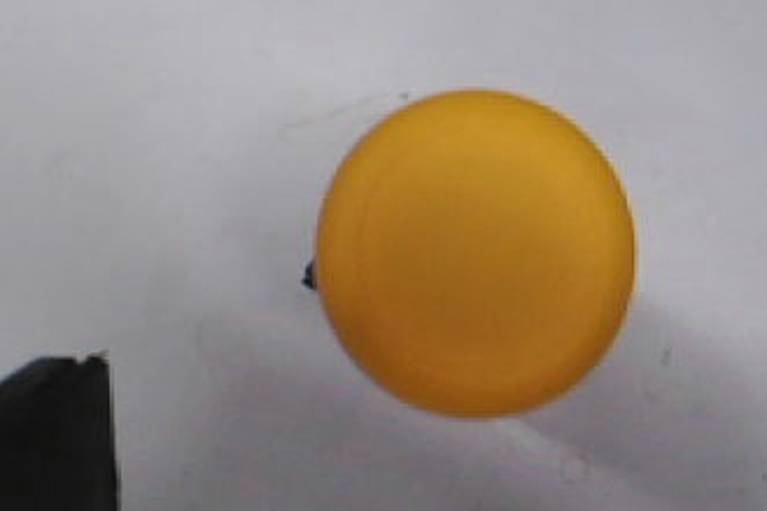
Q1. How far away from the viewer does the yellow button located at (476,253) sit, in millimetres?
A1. It's about 135 mm away.

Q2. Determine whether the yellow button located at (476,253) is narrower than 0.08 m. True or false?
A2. True.

